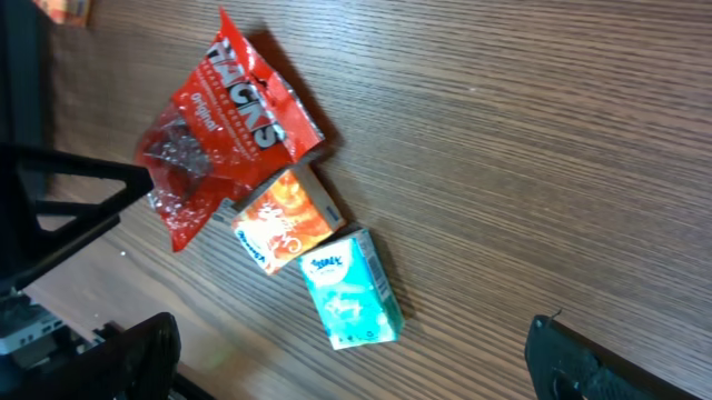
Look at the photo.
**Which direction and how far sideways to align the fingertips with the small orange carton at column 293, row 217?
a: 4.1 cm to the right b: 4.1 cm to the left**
b

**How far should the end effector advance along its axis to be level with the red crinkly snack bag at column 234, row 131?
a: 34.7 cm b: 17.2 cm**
b

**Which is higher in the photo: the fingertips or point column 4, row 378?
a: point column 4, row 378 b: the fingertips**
b

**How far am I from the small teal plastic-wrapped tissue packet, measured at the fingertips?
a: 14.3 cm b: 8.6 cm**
a

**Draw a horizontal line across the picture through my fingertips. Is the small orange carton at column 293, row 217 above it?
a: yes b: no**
a

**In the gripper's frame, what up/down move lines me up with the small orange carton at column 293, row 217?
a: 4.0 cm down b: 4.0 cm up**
a

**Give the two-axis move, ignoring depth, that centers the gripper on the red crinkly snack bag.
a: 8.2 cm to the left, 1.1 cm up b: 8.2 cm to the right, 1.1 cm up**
a

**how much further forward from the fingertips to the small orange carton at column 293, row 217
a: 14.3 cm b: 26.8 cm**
a

